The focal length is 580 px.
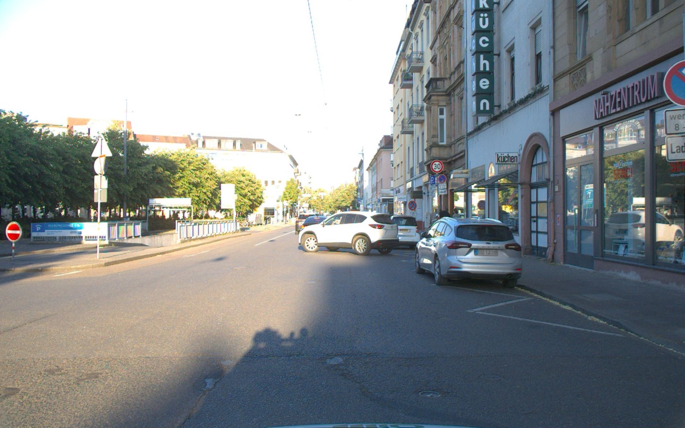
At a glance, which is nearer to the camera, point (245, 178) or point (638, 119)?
point (638, 119)

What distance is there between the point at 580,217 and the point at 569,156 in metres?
1.96

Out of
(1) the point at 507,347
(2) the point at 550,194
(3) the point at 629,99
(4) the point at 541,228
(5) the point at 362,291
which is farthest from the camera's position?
(4) the point at 541,228

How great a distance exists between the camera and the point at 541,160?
1962 cm

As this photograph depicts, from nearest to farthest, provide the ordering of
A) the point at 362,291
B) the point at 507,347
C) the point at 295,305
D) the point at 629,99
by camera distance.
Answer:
the point at 507,347
the point at 295,305
the point at 362,291
the point at 629,99

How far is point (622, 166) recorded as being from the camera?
44.9 ft

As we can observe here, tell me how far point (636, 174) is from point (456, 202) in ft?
66.4

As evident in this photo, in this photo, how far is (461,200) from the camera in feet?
111

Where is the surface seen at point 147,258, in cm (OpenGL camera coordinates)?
(-773, -177, -2223)

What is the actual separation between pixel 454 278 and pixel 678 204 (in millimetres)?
6366

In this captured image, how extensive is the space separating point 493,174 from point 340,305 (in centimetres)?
1676

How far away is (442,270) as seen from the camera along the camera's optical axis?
41.3ft

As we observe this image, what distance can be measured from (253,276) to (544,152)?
427 inches

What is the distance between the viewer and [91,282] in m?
13.7

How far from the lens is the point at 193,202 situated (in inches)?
2342

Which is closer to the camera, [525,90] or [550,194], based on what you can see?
[550,194]

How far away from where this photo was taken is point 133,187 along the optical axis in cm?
4825

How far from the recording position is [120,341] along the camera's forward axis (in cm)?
678

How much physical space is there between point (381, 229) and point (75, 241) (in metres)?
18.1

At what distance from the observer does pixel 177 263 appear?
18792 mm

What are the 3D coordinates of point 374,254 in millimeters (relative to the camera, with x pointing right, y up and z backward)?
(1016, -1636, -22571)

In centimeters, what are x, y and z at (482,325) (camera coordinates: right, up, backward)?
(187, -153, -805)
